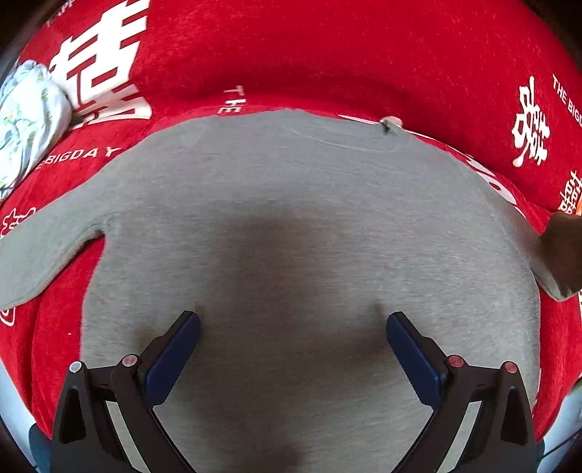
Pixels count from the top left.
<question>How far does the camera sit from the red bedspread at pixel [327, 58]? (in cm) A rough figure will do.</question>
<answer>about 21 centimeters</answer>
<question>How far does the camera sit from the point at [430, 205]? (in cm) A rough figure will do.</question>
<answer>about 18 centimeters</answer>
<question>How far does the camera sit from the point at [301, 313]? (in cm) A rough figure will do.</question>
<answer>about 12 centimeters</answer>
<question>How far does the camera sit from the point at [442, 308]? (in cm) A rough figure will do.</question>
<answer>about 13 centimeters</answer>
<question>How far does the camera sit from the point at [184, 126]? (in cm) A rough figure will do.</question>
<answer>about 21 centimeters</answer>
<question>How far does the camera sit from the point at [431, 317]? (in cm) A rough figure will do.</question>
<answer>about 12 centimeters</answer>
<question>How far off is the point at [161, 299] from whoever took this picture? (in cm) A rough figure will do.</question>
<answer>about 11 centimeters</answer>
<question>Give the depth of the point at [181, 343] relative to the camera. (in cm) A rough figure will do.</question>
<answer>about 9 centimeters</answer>
